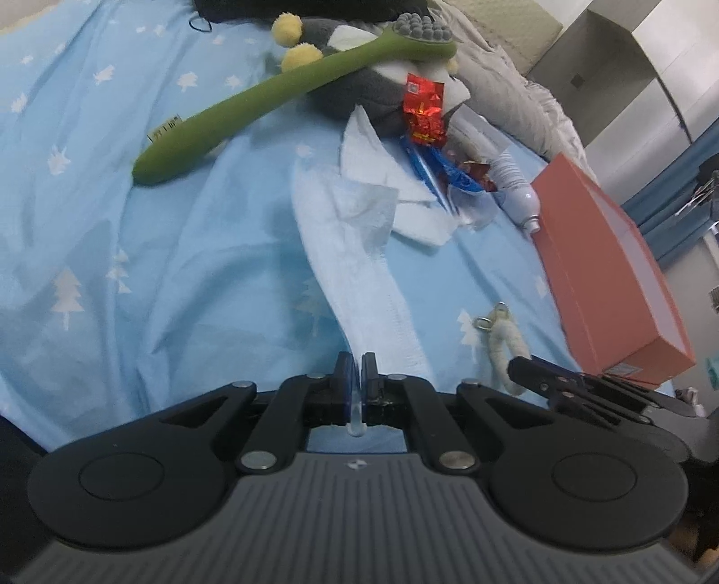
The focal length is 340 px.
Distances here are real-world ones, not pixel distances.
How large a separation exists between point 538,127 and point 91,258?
86.5cm

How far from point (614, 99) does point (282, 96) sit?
2.201m

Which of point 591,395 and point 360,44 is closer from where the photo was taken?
point 591,395

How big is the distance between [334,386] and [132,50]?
1.533 feet

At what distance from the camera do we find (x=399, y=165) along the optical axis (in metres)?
0.360

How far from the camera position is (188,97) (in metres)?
0.281

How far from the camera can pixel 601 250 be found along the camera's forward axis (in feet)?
1.137

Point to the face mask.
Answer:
[359, 287]

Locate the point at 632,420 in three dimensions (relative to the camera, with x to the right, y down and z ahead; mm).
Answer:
(139, 71, 120)

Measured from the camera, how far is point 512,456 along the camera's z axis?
5.8 cm

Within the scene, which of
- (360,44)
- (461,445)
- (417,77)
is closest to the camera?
(461,445)

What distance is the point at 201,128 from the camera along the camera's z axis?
0.215 m

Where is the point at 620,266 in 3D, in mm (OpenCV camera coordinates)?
(311, -21, 315)

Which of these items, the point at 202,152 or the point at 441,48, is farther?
the point at 441,48

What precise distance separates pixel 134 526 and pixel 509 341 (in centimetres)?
26.4

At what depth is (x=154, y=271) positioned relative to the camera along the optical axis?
0.597ft

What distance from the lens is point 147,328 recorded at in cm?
14.2

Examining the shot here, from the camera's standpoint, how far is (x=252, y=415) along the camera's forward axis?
0.086m
